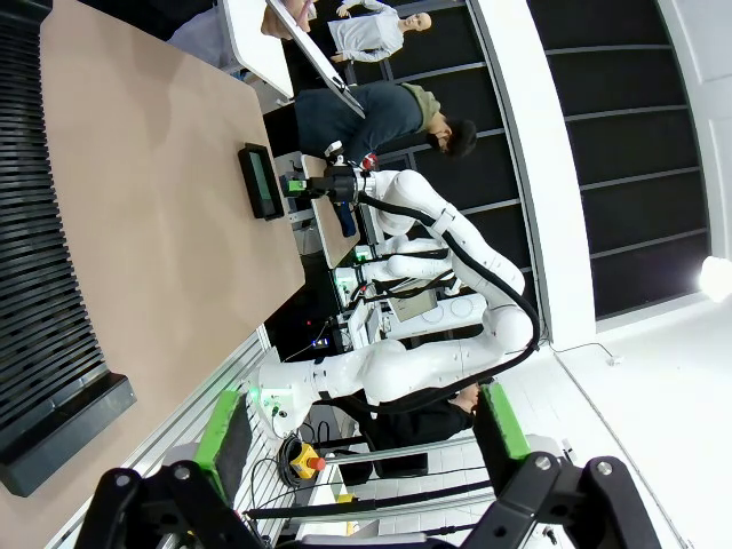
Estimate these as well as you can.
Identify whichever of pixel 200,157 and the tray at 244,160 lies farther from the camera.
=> tray at 244,160
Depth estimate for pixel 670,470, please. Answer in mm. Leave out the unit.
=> 2258
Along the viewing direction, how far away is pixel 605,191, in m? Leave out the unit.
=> 4.353
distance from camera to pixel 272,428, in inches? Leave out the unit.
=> 39.6
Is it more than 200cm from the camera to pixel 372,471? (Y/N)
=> Y.
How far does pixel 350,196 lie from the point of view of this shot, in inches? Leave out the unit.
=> 39.4
